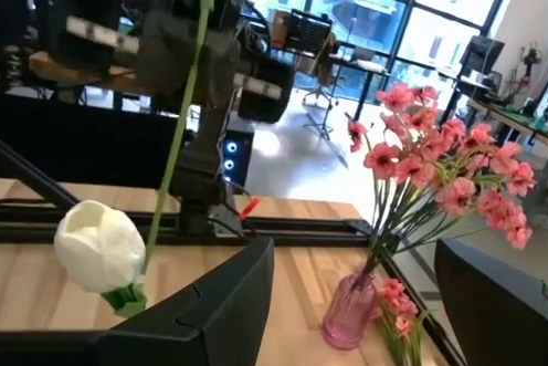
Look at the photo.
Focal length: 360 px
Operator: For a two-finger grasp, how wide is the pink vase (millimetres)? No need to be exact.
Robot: 57 millimetres.
